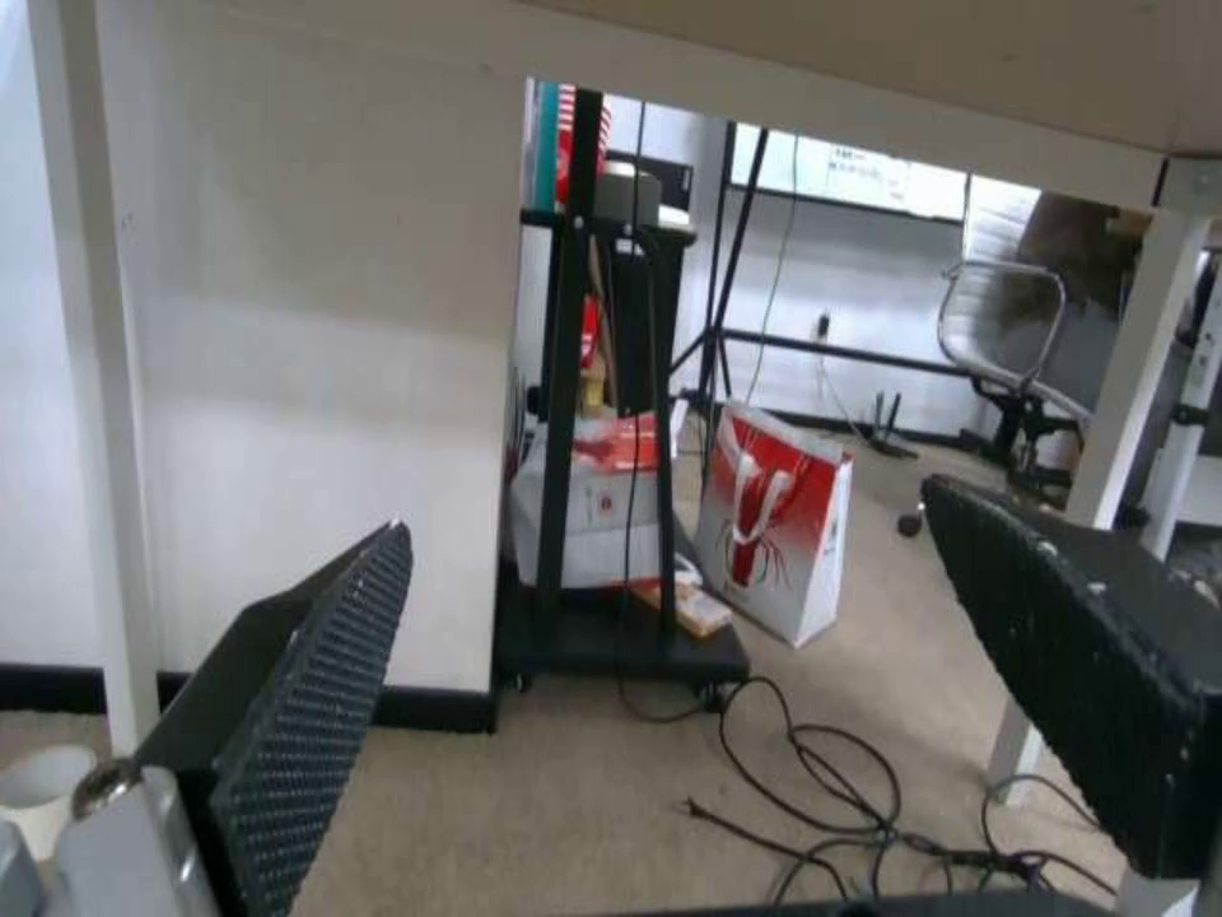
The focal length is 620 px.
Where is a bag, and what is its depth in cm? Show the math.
Pixel: (774, 507)
Endpoints: (700, 515), (844, 536)
Span in the image = sqrt((844 - 700)**2 + (536 - 515)**2) = 146 px
Real span ~ 29.6 cm
Distance = focal length * real span / span in the image = 620 * 29.6 / 146 = 125.7 cm
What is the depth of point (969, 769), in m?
0.994
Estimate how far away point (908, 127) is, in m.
0.651
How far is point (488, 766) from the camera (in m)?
0.845
